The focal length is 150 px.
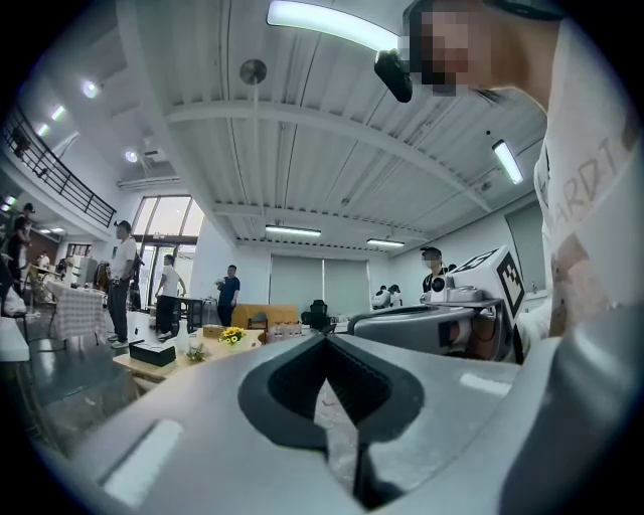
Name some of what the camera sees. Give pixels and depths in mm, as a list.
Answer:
- sunflowers (232,335): 911 mm

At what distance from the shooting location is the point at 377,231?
359.9 cm

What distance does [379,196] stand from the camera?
8.441 ft

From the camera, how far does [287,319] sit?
13.634 feet

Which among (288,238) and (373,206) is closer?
(373,206)

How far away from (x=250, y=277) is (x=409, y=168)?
4658 mm

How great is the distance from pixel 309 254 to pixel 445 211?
13.016ft

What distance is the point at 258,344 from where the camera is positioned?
1145 mm

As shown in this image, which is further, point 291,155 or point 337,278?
point 337,278

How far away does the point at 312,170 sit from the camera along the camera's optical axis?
6.636ft

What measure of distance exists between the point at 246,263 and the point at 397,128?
15.532 feet

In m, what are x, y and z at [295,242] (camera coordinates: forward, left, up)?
(4.809, 0.893, 0.507)

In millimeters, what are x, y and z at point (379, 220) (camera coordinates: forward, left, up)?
(3415, -1341, 899)

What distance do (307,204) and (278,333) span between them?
3.320 m

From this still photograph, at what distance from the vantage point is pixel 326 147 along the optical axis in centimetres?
164.7

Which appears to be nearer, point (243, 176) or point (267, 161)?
point (267, 161)

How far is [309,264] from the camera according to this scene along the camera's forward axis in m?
5.060

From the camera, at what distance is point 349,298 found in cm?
508.6
